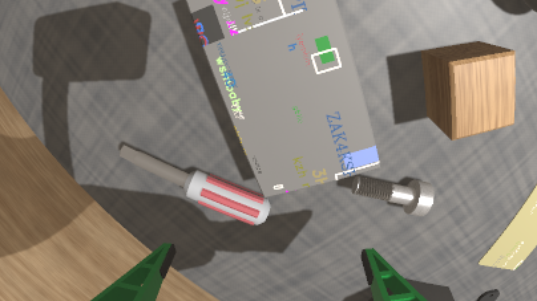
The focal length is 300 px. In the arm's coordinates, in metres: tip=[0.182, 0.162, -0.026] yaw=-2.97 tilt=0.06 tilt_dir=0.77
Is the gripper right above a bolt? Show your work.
Bolt: pixel (411, 195)
Where the gripper would land: (276, 195)
Error right in the image ≈ 0.072 m
Error up in the image ≈ 0.009 m
Image right, in the arm's axes = (cos(yaw), sin(yaw)) = (cos(-2.97), sin(-2.97)) = (-0.985, -0.171)
Image up, in the arm's axes = (-sin(yaw), cos(yaw)) = (0.171, -0.985)
Move = error right × image right + error up × image up = 0.072 × (-0.985, -0.171) + 0.009 × (0.171, -0.985) = (-0.069, -0.021) m
New position = tip + move = (0.182, 0.162) + (-0.069, -0.021) = (0.113, 0.141) m
Distance to move = √((-0.069)² + (-0.021)²) = 0.072 m
Lined up (within 0.02 m)? 0.072 ≥ 0.02, so no
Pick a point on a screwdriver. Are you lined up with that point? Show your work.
Screwdriver: pixel (206, 188)
Where the gripper would land: (276, 195)
Error right in the image ≈ -0.035 m
Error up in the image ≈ 0.011 m
Image right, in the arm's axes = (cos(yaw), sin(yaw)) = (cos(-2.97), sin(-2.97)) = (-0.985, -0.171)
Image up, in the arm's axes = (-sin(yaw), cos(yaw)) = (0.171, -0.985)
Move = error right × image right + error up × image up = -0.035 × (-0.985, -0.171) + 0.011 × (0.171, -0.985) = (0.036, -0.005) m
New position = tip + move = (0.182, 0.162) + (0.036, -0.005) = (0.218, 0.157) m
Distance to move = √(0.036² + (-0.005)²) = 0.036 m
Lined up (within 0.02 m)? 0.036 ≥ 0.02, so no
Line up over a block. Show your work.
Block: pixel (469, 88)
Where the gripper would land: (276, 195)
Error right in the image ≈ 0.080 m
Error up in the image ≈ 0.072 m
Image right, in the arm's axes = (cos(yaw), sin(yaw)) = (cos(-2.97), sin(-2.97)) = (-0.985, -0.171)
Image up, in the arm's axes = (-sin(yaw), cos(yaw)) = (0.171, -0.985)
Move = error right × image right + error up × image up = 0.080 × (-0.985, -0.171) + 0.072 × (0.171, -0.985) = (-0.066, -0.085) m
New position = tip + move = (0.182, 0.162) + (-0.066, -0.085) = (0.116, 0.077) m
Distance to move = √((-0.066)² + (-0.085)²) = 0.108 m
Lined up already (within 0.02 m)? 0.108 ≥ 0.02, so no
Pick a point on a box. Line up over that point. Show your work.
Box: pixel (286, 73)
Where the gripper would land: (276, 195)
Error right in the image ≈ 0.008 m
Error up in the image ≈ 0.073 m
Image right, in the arm's axes = (cos(yaw), sin(yaw)) = (cos(-2.97), sin(-2.97)) = (-0.985, -0.171)
Image up, in the arm's axes = (-sin(yaw), cos(yaw)) = (0.171, -0.985)
Move = error right × image right + error up × image up = 0.008 × (-0.985, -0.171) + 0.073 × (0.171, -0.985) = (0.005, -0.073) m
New position = tip + move = (0.182, 0.162) + (0.005, -0.073) = (0.187, 0.089) m
Distance to move = √(0.005² + (-0.073)²) = 0.073 m
Lined up already (within 0.02 m)? 0.073 ≥ 0.02, so no
